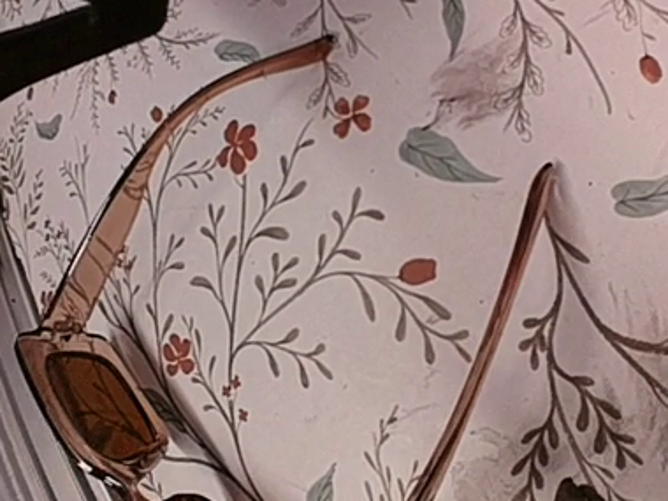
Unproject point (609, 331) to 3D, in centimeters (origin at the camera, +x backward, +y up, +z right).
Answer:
(-13.6, -2.1, 6.7)

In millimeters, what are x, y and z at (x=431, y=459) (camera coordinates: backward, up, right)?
(-156, -57, 26)

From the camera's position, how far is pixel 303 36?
19.9 cm

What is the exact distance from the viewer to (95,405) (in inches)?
7.63

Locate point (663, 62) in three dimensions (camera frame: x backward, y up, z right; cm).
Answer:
(-13.5, 4.9, 8.6)

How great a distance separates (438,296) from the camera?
0.529 ft

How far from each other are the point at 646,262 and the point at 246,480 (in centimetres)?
13.9

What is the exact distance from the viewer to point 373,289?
172 mm

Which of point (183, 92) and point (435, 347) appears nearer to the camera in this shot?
point (435, 347)

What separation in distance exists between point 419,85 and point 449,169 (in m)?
0.03

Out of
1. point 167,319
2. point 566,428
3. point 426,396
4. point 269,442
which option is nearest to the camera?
point 566,428

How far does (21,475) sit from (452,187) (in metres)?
0.25

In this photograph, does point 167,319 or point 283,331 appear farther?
point 167,319

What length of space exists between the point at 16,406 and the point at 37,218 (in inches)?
3.71

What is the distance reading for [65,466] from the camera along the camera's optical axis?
0.24 meters

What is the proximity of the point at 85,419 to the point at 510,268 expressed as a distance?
0.14 meters

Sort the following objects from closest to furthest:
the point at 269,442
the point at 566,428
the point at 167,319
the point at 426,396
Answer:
the point at 566,428, the point at 426,396, the point at 269,442, the point at 167,319

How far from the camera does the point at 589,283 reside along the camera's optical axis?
0.14 m

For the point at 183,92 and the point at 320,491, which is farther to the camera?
the point at 183,92

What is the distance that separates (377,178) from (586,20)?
0.08m

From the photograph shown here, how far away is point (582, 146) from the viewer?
145mm

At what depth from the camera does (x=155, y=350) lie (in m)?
0.22

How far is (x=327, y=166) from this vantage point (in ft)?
0.61
